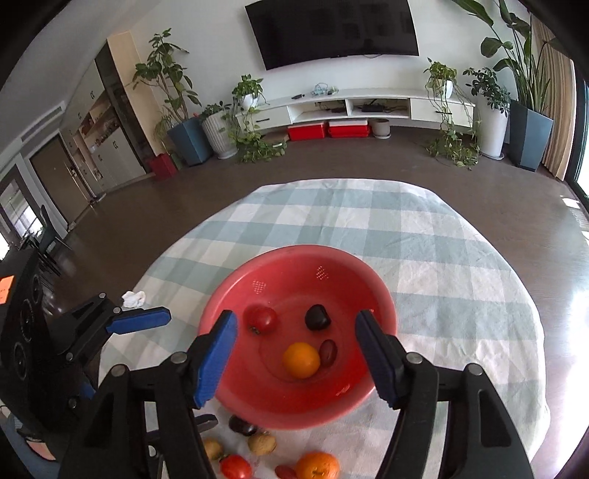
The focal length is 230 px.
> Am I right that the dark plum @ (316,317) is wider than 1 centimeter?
yep
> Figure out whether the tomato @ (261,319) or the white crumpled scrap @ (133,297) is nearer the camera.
the tomato
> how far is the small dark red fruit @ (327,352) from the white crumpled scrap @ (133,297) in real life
approximately 34.6 centimeters
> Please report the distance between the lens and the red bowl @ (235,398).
approximately 16.2 centimeters
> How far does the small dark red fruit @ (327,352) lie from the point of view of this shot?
approximately 21.4 centimeters
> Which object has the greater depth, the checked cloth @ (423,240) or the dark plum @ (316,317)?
the checked cloth
